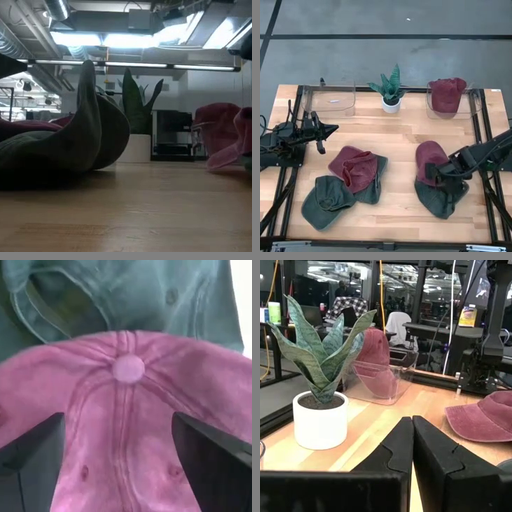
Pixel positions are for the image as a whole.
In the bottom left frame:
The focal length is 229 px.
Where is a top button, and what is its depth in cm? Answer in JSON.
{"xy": [129, 367], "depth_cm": 11.5}
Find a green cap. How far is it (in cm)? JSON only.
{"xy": [101, 295], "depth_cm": 13.6}
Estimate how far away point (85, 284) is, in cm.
13.2
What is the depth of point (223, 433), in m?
0.081
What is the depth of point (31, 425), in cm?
11.1
